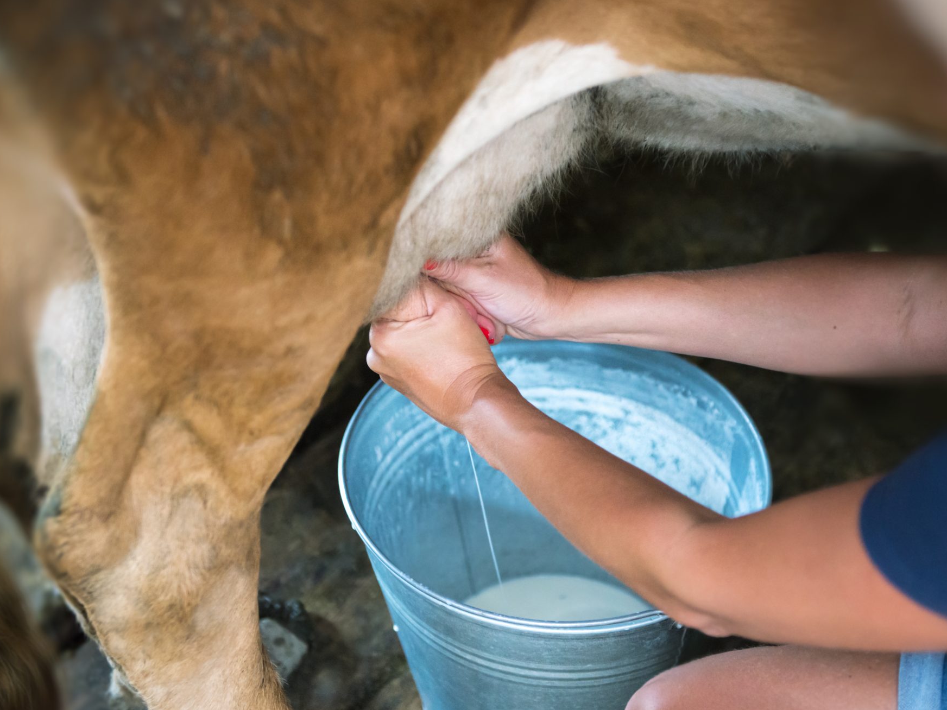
Input: Which of the bucket rim at [517, 621] or the point at [310, 168] is the shorter distance from the camera? Format: JSON
Output: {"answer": "point at [310, 168]"}
Input: I want to know how far the point at [321, 486] is from the camera. Give it in centimetres. Format: JSON
Output: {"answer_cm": 157.7}
Input: distance from camera to the point at [47, 283] (centimetres)? Format: JSON
Output: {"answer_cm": 89.8}
